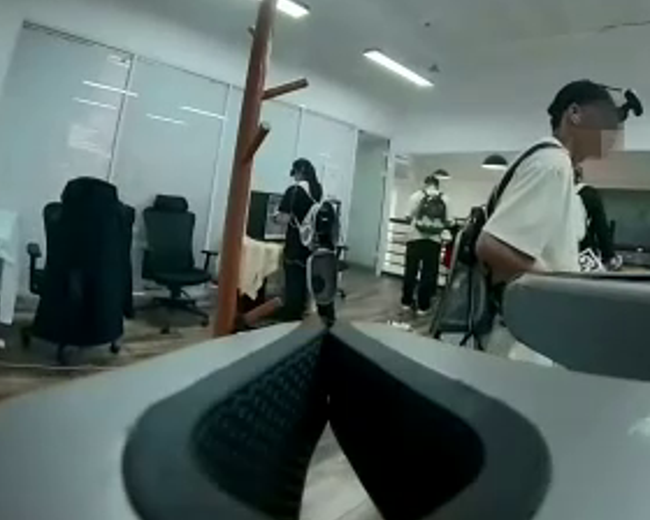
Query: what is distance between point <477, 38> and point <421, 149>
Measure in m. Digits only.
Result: 1.81
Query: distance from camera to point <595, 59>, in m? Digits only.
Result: 3.09
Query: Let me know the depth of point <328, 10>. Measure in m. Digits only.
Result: 3.31
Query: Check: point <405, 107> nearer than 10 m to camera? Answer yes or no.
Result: yes
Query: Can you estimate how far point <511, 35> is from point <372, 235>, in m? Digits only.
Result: 3.52
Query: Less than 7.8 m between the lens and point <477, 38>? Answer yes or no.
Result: yes
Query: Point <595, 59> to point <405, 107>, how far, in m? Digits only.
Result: 2.84
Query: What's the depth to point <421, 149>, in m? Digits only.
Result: 4.95
